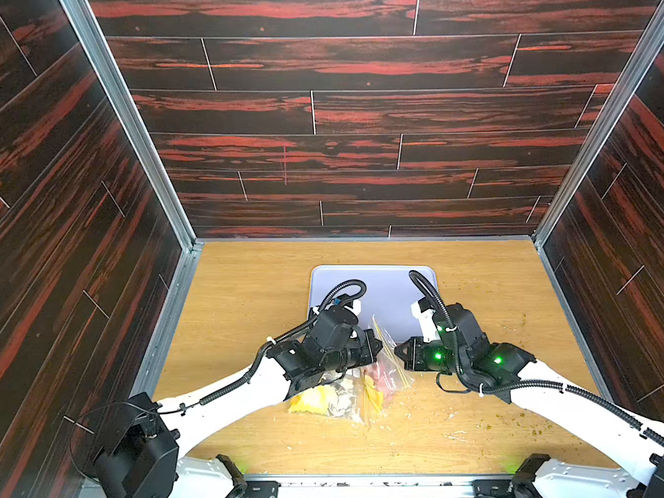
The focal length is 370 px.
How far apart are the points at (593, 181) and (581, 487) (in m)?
0.806
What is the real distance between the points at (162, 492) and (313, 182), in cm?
82.1
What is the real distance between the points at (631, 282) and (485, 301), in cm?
34.0
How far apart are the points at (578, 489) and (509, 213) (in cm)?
82.5
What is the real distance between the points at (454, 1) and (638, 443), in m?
0.808
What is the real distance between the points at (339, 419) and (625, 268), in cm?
76.6
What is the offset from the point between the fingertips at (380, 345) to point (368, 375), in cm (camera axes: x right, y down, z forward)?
-2.3, 7.6, 4.1
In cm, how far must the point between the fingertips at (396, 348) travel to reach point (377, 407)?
16.5
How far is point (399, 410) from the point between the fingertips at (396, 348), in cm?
17.5
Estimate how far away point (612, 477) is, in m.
0.519
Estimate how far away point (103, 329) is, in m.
0.841
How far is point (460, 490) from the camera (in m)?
0.792
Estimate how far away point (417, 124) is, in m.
0.925
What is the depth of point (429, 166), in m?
1.024
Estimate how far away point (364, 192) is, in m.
1.089
